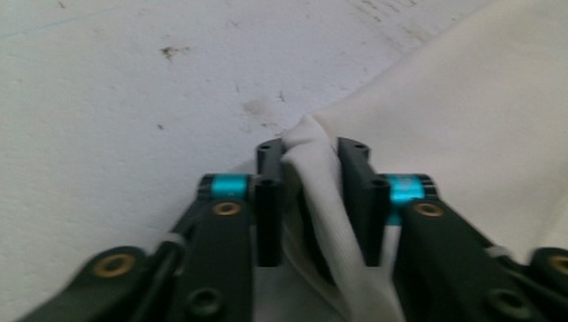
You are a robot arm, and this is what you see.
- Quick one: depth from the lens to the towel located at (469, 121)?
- 15.0 centimetres.
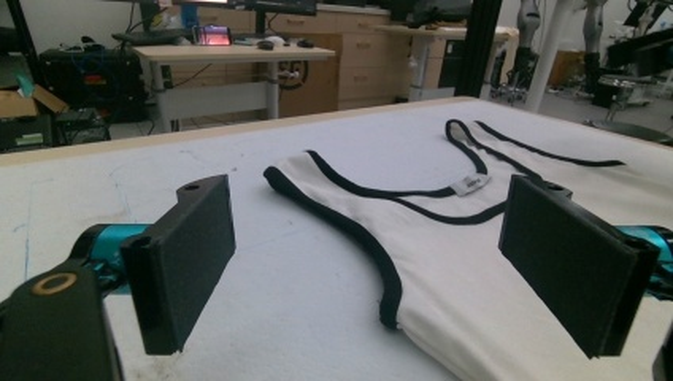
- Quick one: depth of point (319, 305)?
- 17.5 centimetres.
